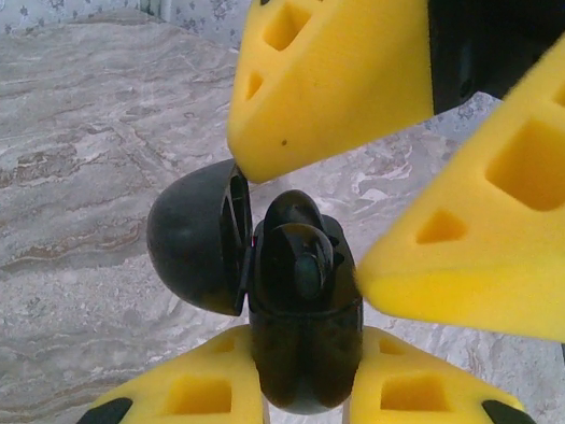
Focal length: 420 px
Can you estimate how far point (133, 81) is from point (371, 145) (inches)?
12.4
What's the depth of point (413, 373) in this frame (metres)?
0.067
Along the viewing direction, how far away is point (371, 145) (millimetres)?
550
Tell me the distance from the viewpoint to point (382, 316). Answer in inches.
13.4
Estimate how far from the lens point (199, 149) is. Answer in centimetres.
45.4
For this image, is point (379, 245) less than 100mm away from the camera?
yep
